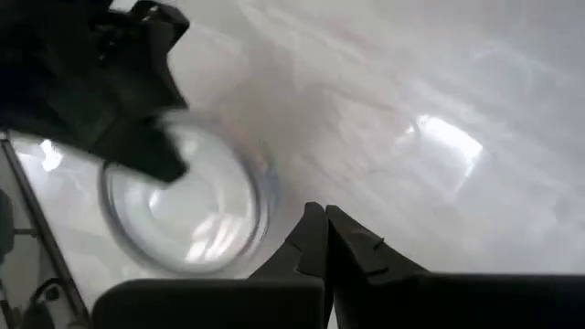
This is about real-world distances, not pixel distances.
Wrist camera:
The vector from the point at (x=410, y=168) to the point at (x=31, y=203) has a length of 40.1 centimetres.
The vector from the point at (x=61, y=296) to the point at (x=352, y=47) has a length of 34.2 centimetres.
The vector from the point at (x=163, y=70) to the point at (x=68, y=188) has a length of 23.4 centimetres.
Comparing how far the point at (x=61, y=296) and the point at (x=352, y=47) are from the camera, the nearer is the point at (x=352, y=47).
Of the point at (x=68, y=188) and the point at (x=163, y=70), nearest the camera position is the point at (x=163, y=70).
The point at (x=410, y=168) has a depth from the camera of 17.8 centimetres.
